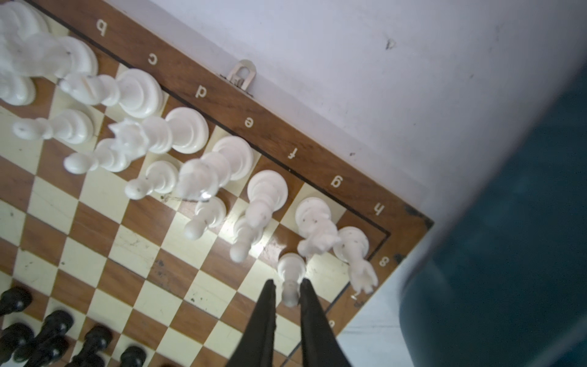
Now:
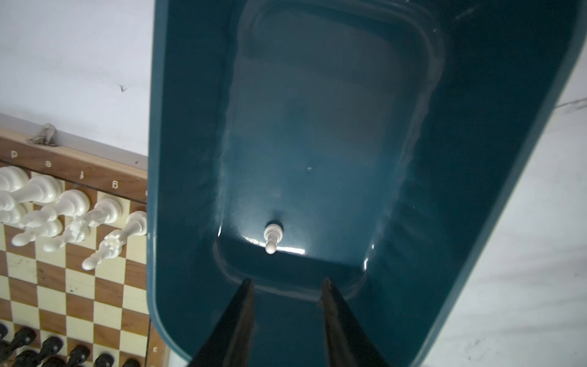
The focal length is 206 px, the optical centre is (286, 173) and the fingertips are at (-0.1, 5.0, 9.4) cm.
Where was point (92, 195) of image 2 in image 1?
[294, 187]
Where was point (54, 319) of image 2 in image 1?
[148, 327]
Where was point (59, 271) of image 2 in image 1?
[188, 271]
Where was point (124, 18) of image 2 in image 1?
out of view
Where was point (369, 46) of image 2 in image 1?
out of view
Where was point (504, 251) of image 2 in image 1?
out of view
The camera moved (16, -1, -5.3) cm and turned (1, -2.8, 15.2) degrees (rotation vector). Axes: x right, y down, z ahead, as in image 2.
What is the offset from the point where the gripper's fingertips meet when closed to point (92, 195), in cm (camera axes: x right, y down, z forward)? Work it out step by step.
In image 1: (294, 187)
Lens distortion: small
Without the rotation = (294, 187) rotated by (-1, 2.8, -15.2) degrees = (308, 187)
Disparity in x = 308 - 92 = 216 px
Pixels from centre = 308 - 286 = 22 px
Depth = (focal length * move right - pixels from centre * move ahead) / disparity = (206 * 16 - 22 * (-5.3)) / 216 = (3296 - (-116.6)) / 216 = 3412.6 / 216 = 15.8 cm
Right of the camera = (x - centre x) * depth / focal length = (92 - 286) * 15.8 / 206 = -14.9 cm
Down from the camera = (y - centre y) * depth / focal length = (195 - 173) * 15.8 / 206 = 1.7 cm
From the fingertips = (right, down, depth) - fingertips = (-14.9, 1.7, 15.8) - (-0.1, 5.0, 9.4) = (-14.8, -3.3, 6.4) cm
Is that point where the fingertips would close? no
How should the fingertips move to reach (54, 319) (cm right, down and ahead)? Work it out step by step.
In image 1: (148, 327)
Lens distortion: small
Without the rotation = (148, 327) rotated by (-1, 2.8, -15.2) degrees = (205, 358)
Disparity in x = 205 - 54 = 151 px
Pixels from centre = 205 - 286 = -81 px
Depth = (focal length * move right - pixels from centre * move ahead) / disparity = (206 * 16 - (-81) * (-5.3)) / 151 = (3296 - 429.3) / 151 = 2866.7 / 151 = 19.0 cm
Right of the camera ~ -21.4 cm
Down from the camera ~ 12.7 cm
From the fingertips = (right, down, depth) - fingertips = (-21.4, 12.7, 19.0) - (-0.1, 5.0, 9.4) = (-21.3, 7.7, 9.6) cm
Is that point where the fingertips would close? no
